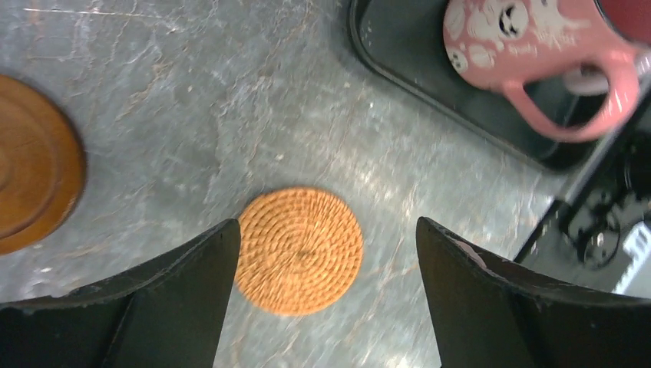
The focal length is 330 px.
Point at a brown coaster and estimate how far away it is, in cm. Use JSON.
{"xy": [299, 264], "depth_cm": 24.4}
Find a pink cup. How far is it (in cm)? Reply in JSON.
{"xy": [518, 41], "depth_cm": 19.8}
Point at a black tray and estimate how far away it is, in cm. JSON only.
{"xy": [394, 27], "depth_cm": 25.0}
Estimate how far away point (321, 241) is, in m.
0.25
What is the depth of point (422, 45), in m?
0.26
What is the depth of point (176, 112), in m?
0.22
